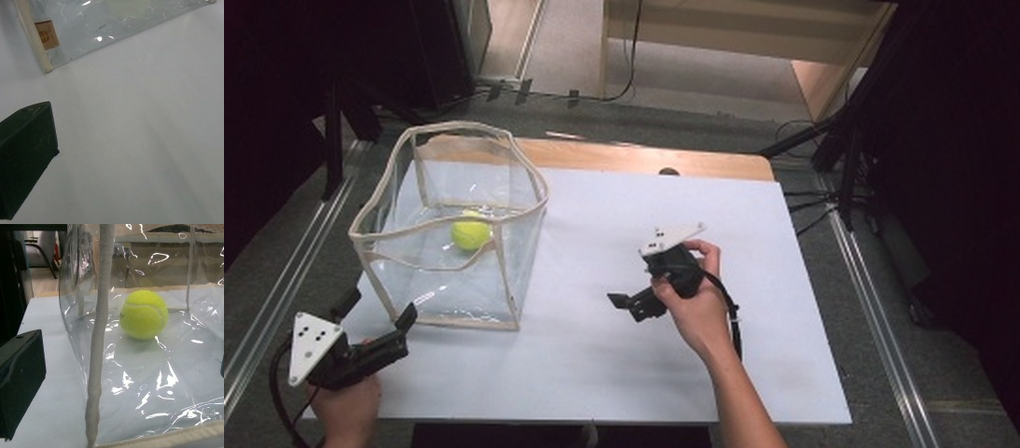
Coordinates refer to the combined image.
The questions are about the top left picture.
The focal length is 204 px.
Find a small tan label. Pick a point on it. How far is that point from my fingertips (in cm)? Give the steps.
Where the fingertips would meet: pixel (157, 123), depth ≈ 11.2 cm
Small tan label: pixel (47, 35), depth ≈ 21.7 cm
Forward = object depth - fingertip depth = 21.7 - 11.2 = 10.5 cm
Right of the fingertips ≈ -11.0 cm
Down from the fingertips ≈ -8.8 cm
Distance = √(forward² + right² + down²) = √(10.5² + (-11.0)² + (-8.8)²) = 17.6 cm
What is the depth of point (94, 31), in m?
0.273
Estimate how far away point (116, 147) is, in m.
0.199
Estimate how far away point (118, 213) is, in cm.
17.3
